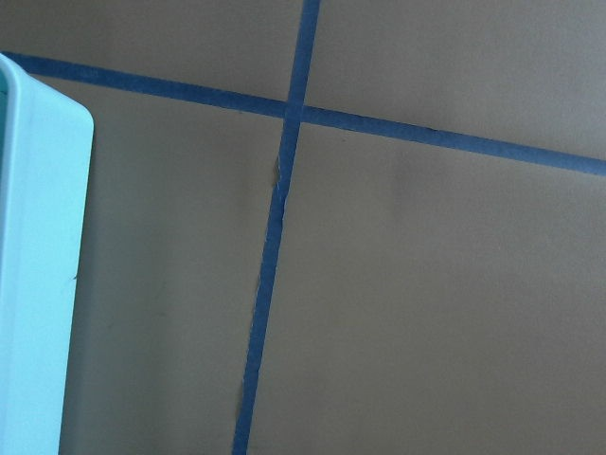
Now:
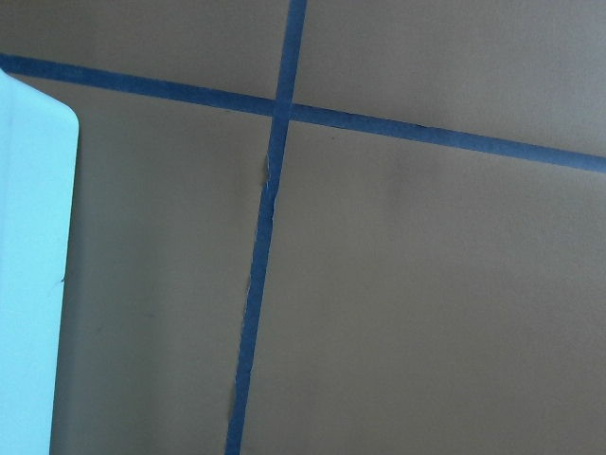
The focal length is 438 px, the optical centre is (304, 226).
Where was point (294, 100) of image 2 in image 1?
[305, 103]
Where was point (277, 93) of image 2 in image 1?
[289, 95]
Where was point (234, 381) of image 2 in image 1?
[242, 380]
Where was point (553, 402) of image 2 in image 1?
[560, 406]
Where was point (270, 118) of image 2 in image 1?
[282, 120]
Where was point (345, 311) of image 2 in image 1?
[353, 312]
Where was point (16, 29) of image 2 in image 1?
[34, 30]
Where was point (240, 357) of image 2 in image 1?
[248, 357]
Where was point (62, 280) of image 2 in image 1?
[75, 277]
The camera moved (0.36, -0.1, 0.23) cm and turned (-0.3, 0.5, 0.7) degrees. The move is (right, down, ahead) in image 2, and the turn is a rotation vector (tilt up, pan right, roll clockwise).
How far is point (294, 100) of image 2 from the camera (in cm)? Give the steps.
Match in image 1: (305, 103)
Lens distortion: small
With the camera's turn undone = (305, 103) rotated by (0.3, -0.5, -0.7) degrees = (300, 101)
Parallax in x = 300 − 294 = 6 px, too small to triangulate
Estimated depth ≈ 26.7 cm
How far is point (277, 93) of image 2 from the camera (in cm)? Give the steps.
Match in image 1: (289, 95)
Lens distortion: small
With the camera's turn undone = (289, 95) rotated by (0.3, -0.5, -0.7) degrees = (284, 93)
Parallax in x = 284 − 277 = 7 px, too small to triangulate
Estimated depth ≈ 26.6 cm
